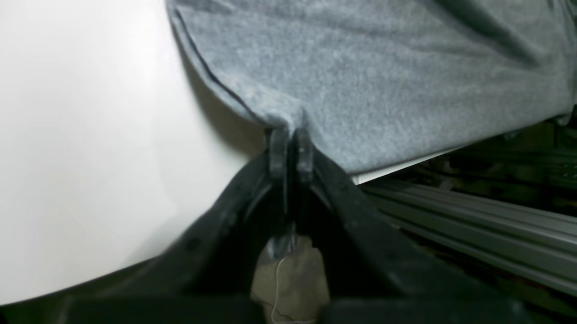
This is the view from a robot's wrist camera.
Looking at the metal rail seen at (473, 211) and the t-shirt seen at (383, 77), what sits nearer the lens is the t-shirt.
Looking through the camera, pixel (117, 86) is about 13.6 centimetres away.
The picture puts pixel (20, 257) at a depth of 12.3 centimetres.
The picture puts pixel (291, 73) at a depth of 17.2 centimetres.
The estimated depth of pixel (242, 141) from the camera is 16.9 centimetres.
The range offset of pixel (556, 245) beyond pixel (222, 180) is 8.7 centimetres.
